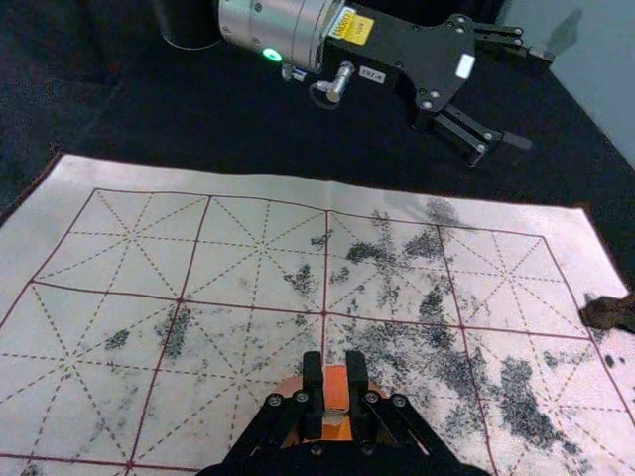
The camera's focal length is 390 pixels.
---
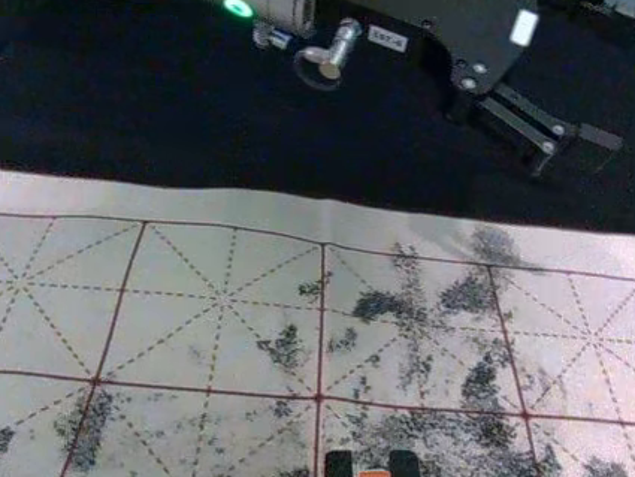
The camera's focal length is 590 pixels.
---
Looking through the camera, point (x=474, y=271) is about thirty-three centimetres away.
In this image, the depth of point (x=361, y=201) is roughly thirty-seven centimetres.
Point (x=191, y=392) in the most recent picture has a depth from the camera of twenty-six centimetres.
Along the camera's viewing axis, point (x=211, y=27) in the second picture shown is fifty-one centimetres out.
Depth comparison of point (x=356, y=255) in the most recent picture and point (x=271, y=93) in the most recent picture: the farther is point (x=271, y=93) in the most recent picture.
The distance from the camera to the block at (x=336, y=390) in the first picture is fifteen centimetres.
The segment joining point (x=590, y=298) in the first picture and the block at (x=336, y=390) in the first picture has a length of twenty-six centimetres.
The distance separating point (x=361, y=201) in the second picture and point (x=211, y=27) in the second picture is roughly twenty-four centimetres.
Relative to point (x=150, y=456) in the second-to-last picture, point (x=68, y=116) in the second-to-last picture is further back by fifty-seven centimetres.
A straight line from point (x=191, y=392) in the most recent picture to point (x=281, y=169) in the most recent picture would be seventeen centimetres long.
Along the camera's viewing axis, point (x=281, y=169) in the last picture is thirty-eight centimetres out.
